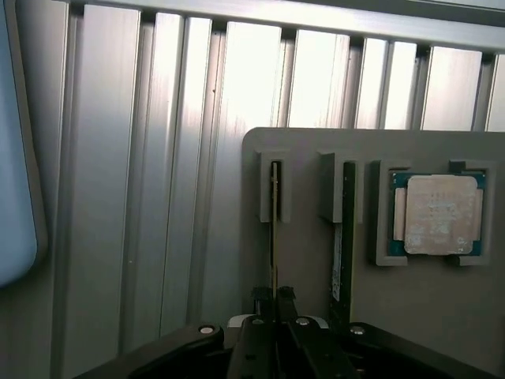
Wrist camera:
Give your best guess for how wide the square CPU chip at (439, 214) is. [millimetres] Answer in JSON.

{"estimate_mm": 49}

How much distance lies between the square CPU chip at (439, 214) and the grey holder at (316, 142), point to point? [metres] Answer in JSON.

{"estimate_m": 0.08}

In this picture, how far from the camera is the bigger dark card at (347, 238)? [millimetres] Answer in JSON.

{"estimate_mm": 155}

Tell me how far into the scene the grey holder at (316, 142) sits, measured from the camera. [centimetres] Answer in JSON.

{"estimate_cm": 18}

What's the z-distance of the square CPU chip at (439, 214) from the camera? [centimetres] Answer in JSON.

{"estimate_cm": 17}

